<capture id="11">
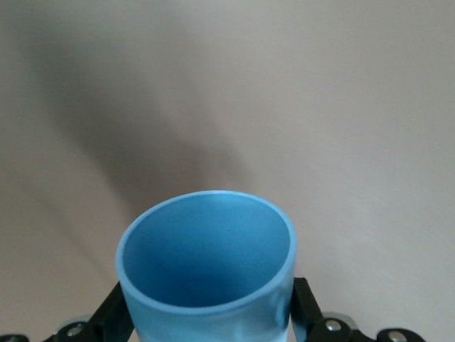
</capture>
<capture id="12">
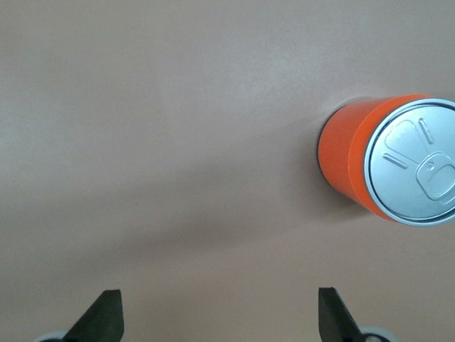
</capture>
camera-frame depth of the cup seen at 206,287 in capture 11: 0.189 m
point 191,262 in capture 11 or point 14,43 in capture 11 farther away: Point 14,43 in capture 11
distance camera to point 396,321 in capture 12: 0.668 m
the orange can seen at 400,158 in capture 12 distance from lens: 0.415 m
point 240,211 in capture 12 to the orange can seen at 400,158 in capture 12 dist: 0.311 m
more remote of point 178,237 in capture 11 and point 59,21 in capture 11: Point 59,21 in capture 11
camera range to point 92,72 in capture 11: 0.269 m
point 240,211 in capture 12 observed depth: 0.637 m
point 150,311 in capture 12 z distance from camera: 0.674 m
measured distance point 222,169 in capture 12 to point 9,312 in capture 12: 0.516 m
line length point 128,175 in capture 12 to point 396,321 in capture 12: 0.615 m
